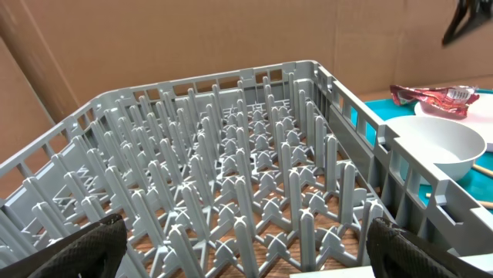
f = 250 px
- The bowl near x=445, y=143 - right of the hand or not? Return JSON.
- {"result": true}
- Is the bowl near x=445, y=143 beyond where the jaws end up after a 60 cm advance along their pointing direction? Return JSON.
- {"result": false}
